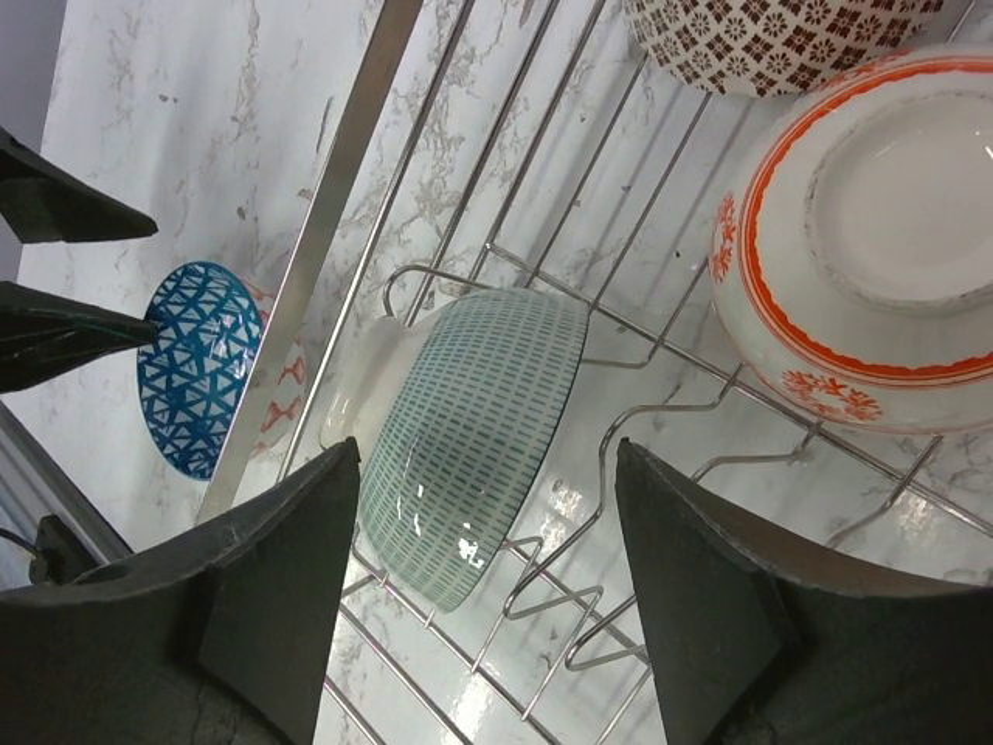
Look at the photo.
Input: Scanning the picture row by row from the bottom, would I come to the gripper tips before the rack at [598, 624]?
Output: no
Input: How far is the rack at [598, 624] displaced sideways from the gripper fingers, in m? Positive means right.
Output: +0.048
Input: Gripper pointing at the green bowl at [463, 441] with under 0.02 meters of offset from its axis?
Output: yes
